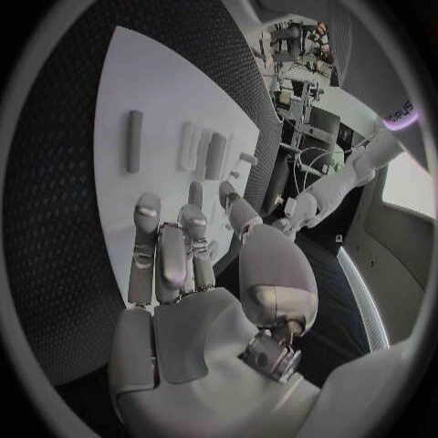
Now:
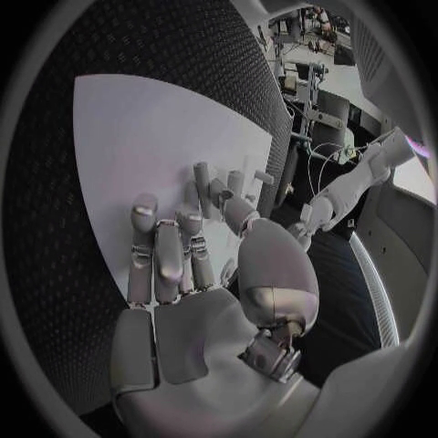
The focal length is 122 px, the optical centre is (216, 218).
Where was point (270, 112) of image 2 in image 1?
[258, 107]
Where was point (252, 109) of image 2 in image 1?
[240, 97]
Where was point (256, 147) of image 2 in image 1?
[243, 131]
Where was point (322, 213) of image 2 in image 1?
[306, 208]
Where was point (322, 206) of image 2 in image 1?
[306, 201]
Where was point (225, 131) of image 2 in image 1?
[214, 103]
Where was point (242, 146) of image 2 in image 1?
[228, 123]
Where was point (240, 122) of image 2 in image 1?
[227, 101]
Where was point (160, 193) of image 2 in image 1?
[154, 127]
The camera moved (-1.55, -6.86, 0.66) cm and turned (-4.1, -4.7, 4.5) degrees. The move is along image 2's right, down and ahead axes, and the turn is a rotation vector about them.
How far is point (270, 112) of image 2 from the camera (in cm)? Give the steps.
Match in image 1: (258, 107)
Lens distortion: too large to triangulate
Estimated depth ≈ 25.1 cm
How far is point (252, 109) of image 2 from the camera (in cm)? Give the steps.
Match in image 1: (240, 97)
Lens distortion: too large to triangulate
Estimated depth ≈ 18.6 cm
